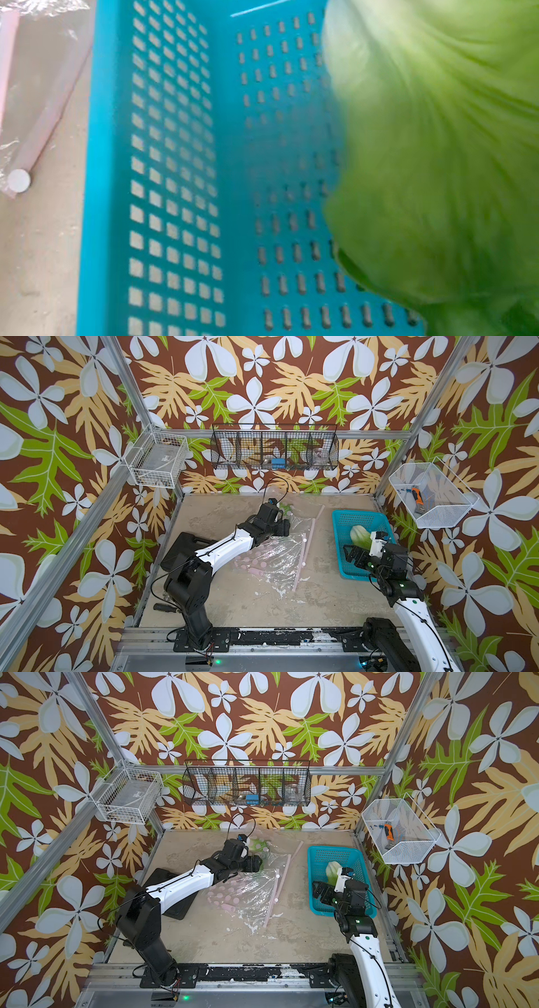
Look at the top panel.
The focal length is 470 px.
point <84, 263> distance from lens = 16.9cm
depth to the blue basket located at <103, 85> = 19.8cm
the blue basket located at <103, 85> to point <68, 276> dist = 14.2cm
